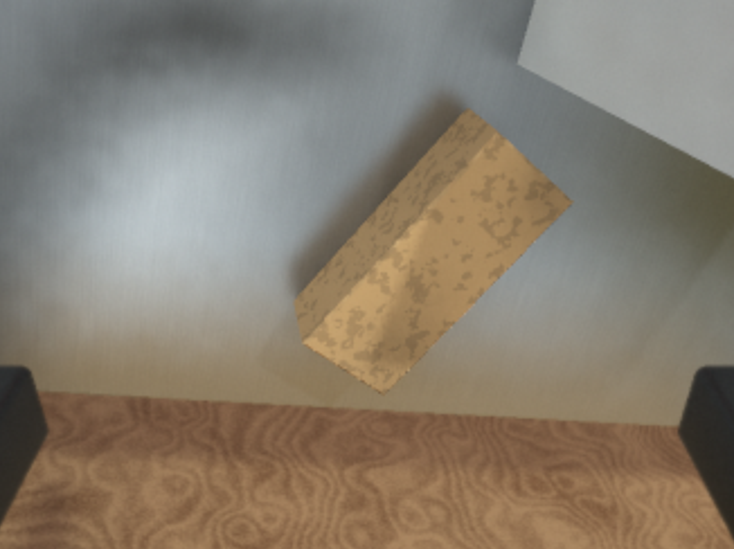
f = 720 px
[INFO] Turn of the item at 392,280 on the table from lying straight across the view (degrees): 48
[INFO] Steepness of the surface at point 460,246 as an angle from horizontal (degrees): 0
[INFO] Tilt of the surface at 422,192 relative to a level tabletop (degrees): 90
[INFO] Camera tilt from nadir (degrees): 30
